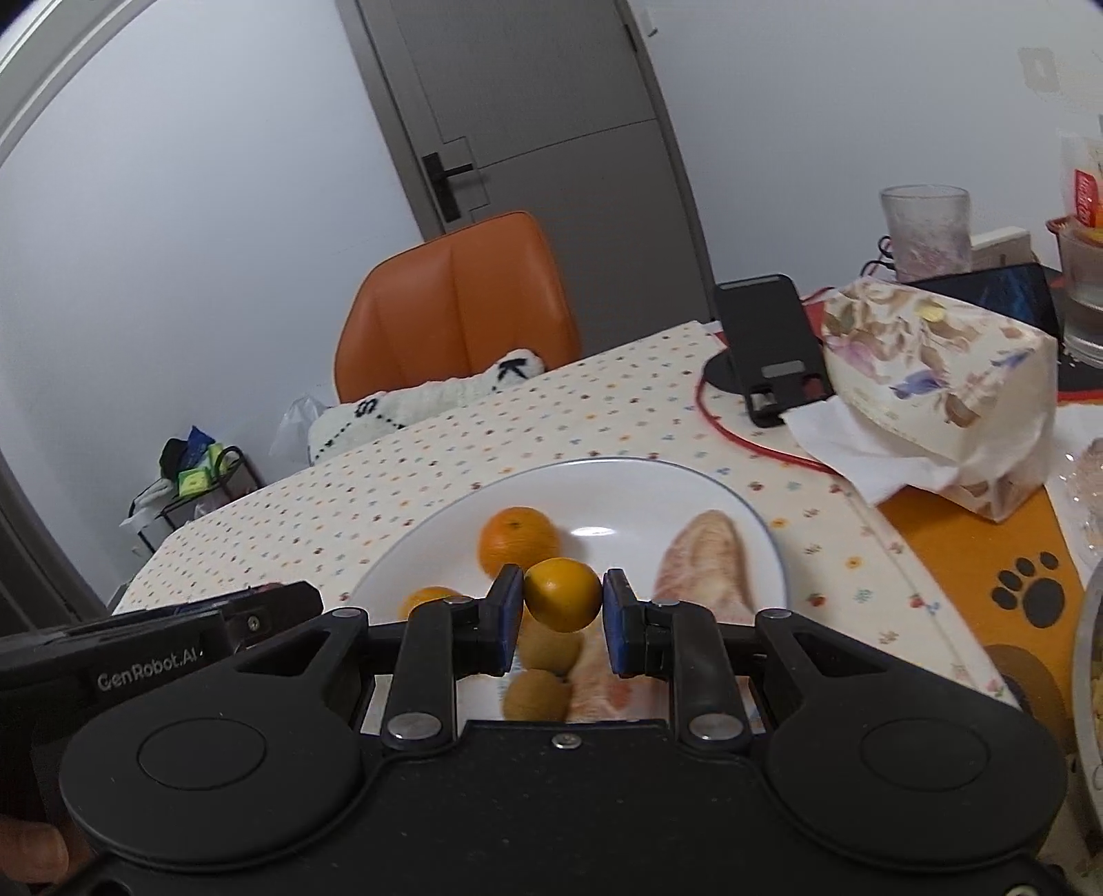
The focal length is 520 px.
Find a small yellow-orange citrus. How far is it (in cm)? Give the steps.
Pixel: (561, 595)
Edge pixels: (562, 557), (562, 633)
Size in pixels = 633 - 557 = 76 px
Real size ≈ 2.1 cm
Distance from the camera = focal length * real size / size in pixels = 520 * 2.1 / 76 = 14.4 cm
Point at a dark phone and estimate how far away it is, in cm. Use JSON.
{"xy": [775, 345], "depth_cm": 32.9}
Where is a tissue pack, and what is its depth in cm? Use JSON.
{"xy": [950, 387], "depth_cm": 18.4}
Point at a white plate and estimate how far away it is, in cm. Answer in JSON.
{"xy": [620, 483], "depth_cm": 26.0}
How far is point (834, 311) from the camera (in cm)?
26.0
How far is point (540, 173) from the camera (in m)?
1.441
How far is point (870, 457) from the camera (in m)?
0.219
